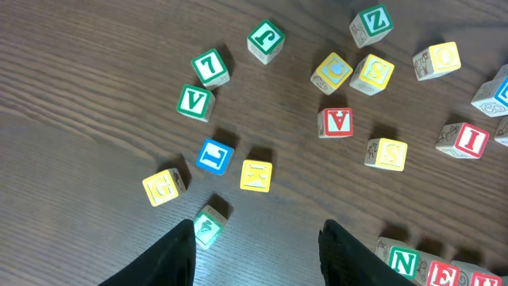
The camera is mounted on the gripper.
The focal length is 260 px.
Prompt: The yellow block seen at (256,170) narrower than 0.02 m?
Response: no

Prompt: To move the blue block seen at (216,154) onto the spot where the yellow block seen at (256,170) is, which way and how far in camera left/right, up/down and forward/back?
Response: right: 0.042 m, then down: 0.016 m, then back: 0.001 m

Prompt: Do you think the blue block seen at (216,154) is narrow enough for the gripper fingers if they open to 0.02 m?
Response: no

